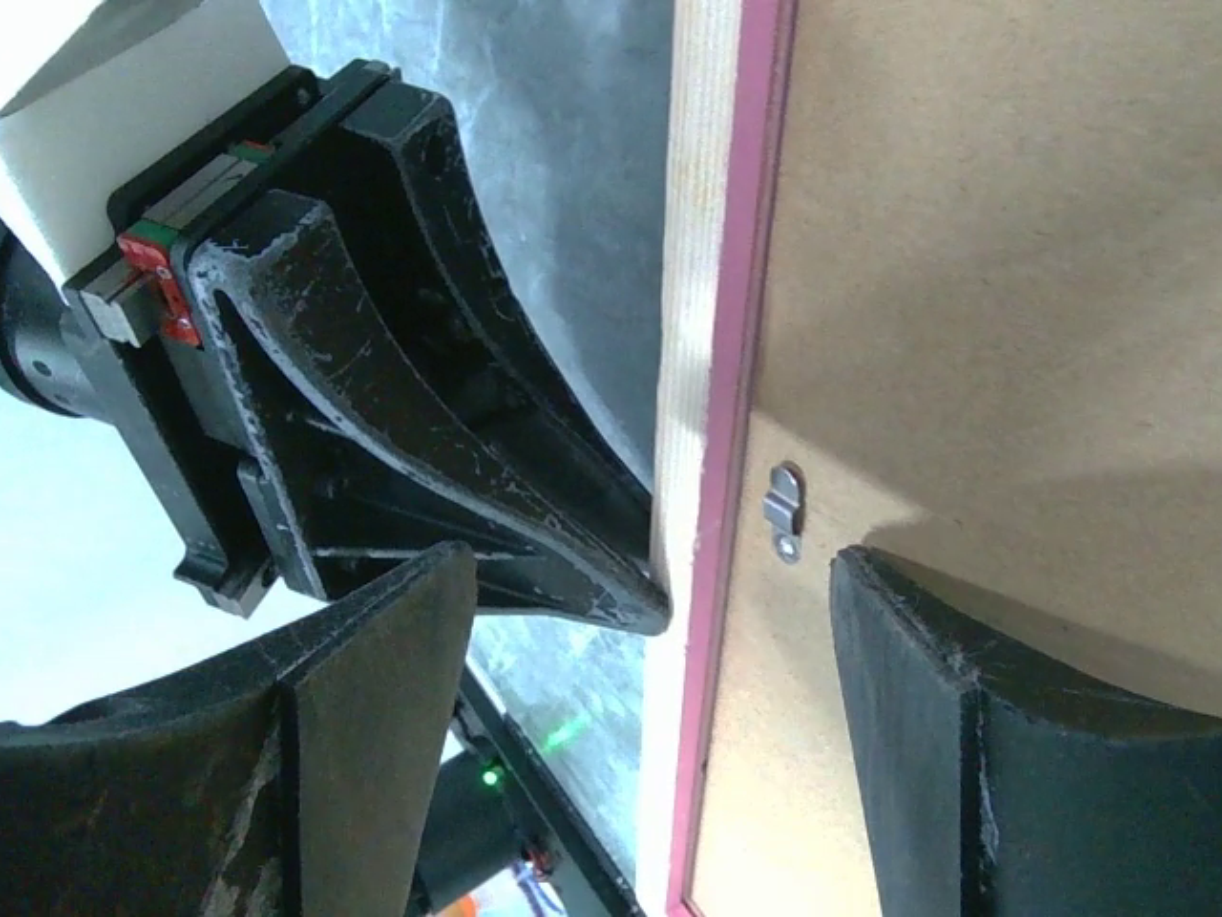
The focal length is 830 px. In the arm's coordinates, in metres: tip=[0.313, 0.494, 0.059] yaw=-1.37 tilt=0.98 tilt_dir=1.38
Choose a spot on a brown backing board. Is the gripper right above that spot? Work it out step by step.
Brown backing board: at (1117, 386)
Where the gripper would land: (774, 504)
Error right in the picture ≈ 0.056 m
Error up in the picture ≈ 0.048 m
Picture right, in the arm's axes = (cos(yaw), sin(yaw)) = (cos(-1.37), sin(-1.37)) = (0.199, -0.980)
Picture up, in the arm's axes = (-sin(yaw), cos(yaw)) = (0.980, 0.199)
Move = error right × picture right + error up × picture up = 0.056 × (0.199, -0.980) + 0.048 × (0.980, 0.199) = (0.058, -0.045) m
New position = tip + move = (0.313, 0.494) + (0.058, -0.045) = (0.371, 0.449) m
Distance to move = √(0.058² + (-0.045)²) = 0.073 m
Lined up (within 0.02 m)? 0.073 ≥ 0.02, so no
